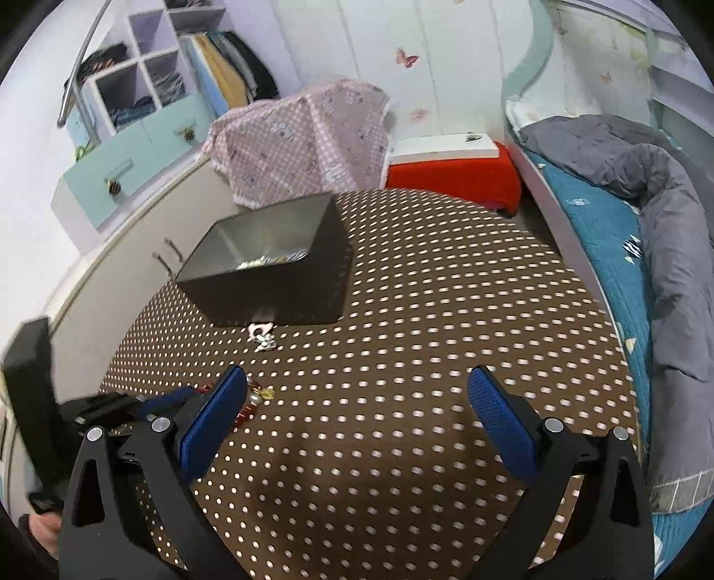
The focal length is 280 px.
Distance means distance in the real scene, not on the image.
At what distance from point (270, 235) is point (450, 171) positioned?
117.3 cm

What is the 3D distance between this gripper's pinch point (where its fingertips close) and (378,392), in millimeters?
50

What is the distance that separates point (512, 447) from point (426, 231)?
226 millimetres

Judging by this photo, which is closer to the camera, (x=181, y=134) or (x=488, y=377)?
(x=488, y=377)

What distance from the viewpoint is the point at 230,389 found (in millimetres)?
91

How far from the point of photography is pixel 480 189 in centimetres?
120.9

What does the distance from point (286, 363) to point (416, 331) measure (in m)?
0.101

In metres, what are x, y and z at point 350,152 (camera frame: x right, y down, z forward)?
(-0.021, -0.522, 0.950)

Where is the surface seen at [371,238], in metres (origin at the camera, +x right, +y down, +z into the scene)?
(0.016, -0.054, 0.280)

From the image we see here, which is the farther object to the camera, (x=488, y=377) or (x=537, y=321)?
(x=537, y=321)

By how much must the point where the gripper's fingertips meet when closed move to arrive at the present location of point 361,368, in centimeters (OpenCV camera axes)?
(0.3, 1.7, 5.5)

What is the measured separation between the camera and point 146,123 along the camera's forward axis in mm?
651

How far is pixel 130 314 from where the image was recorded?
620mm

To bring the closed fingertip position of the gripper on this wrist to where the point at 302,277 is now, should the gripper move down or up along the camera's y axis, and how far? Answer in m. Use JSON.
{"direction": "up", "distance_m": 0.045}

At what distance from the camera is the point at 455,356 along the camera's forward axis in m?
0.171

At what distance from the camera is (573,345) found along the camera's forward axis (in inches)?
5.68

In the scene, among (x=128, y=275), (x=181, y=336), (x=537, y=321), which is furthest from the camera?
(x=128, y=275)

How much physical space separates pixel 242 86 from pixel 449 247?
133.9 cm

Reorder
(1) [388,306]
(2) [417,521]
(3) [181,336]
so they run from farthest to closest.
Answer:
(3) [181,336], (1) [388,306], (2) [417,521]

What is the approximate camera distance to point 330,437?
0.507 feet

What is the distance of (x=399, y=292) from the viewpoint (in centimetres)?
22.1

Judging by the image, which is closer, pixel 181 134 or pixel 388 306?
pixel 388 306

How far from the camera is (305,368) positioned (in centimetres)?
19.5

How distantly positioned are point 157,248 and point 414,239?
0.839 meters

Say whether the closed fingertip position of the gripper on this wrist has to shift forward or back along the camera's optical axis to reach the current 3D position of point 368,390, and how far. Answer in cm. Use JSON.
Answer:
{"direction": "forward", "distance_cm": 4.2}

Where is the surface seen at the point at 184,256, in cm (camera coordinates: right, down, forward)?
(-59.6, -11.9, 83.0)

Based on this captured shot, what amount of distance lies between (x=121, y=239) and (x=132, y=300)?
0.620ft
